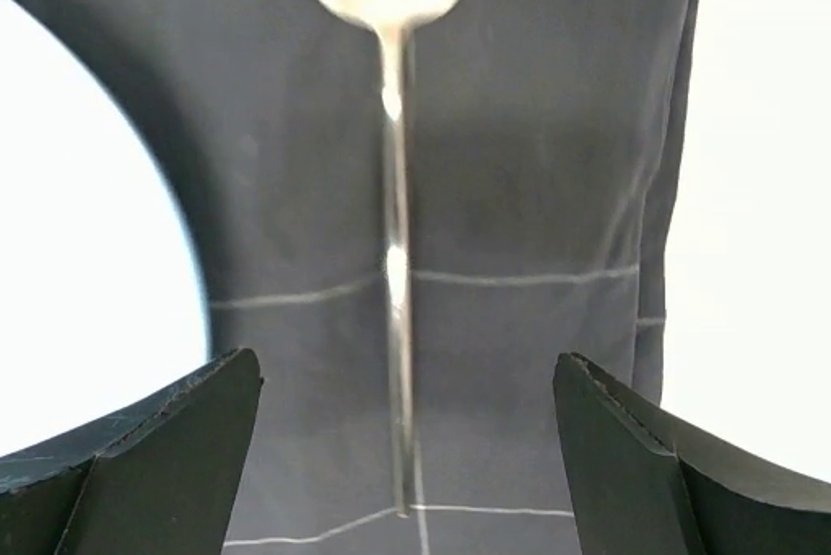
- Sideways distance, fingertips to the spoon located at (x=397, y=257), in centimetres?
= left: 0.4
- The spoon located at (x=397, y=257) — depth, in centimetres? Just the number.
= 19.1
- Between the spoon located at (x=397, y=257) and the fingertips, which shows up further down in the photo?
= the fingertips
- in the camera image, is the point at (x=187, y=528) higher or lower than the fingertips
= lower
